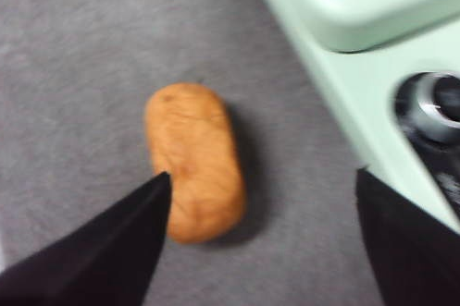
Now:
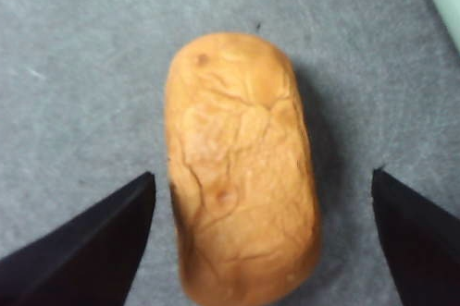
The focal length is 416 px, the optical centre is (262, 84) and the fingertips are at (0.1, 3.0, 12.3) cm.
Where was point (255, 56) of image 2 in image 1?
[200, 94]
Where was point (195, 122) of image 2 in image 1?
[167, 131]
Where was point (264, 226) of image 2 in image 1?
[210, 183]
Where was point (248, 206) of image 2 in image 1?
[200, 174]
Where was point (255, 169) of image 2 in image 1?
[203, 153]
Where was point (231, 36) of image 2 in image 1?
[184, 84]
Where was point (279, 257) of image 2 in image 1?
[219, 200]
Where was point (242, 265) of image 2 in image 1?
[199, 206]
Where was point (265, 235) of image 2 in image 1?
[210, 188]
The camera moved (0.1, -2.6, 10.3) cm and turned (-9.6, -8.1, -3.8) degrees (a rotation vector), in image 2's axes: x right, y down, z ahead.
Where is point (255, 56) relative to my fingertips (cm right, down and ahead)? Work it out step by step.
Match in image 1: (200, 94)
Lens distortion: small
Corrected for the turn = (200, 94) rotated by (9.6, 8.1, 3.8) degrees = (261, 22)
Shift in y = 22 − 56 = -34 px
Pixels from centre = 22 − 84 = -62 px
Depth = (focal length × move down − pixels from centre × move ahead) ÷ shift = (416 × (-2.6) − (-62) × 10.3) ÷ (-34) = (-1081.6 − (-638.6)) ÷ (-34) = -443 ÷ (-34) = 13.0 cm
Right of the camera = (x − centre x) × depth ÷ focal length = (255 − 262) × 13.0 ÷ 416 = -0.2 cm
Down from the camera = (y − centre y) × depth ÷ focal length = (56 − 84) × 13.0 ÷ 416 = -0.9 cm
Offset = (right, down, depth) − fingertips = (-0.2, -0.9, 13.0) − (0.1, 3.0, 12.3) = (-0.3, -3.9, 0.7) cm
Between the fingers? no
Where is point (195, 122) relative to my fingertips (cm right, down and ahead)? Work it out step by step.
Match in image 1: (167, 131)
Lens distortion: small
Corrected for the turn = (167, 131) rotated by (9.6, 8.1, 3.8) degrees = (227, 56)
Shift in y = 56 − 122 = -66 px
Pixels from centre = 56 − 84 = -28 px
Depth = (focal length × move down − pixels from centre × move ahead) ÷ shift = (416 × (-2.6) − (-28) × 10.3) ÷ (-66) = (-1081.6 − (-288.4)) ÷ (-66) = -793.2 ÷ (-66) = 12.0 cm
Right of the camera = (x − centre x) × depth ÷ focal length = (195 − 262) × 12.0 ÷ 416 = -1.9 cm
Down from the camera = (y − centre y) × depth ÷ focal length = (122 − 84) × 12.0 ÷ 416 = 1.1 cm
Offset = (right, down, depth) − fingertips = (-1.9, 1.1, 12.0) − (0.1, 3.0, 12.3) = (-2.0, -1.9, -0.3) cm
Between the fingers? no
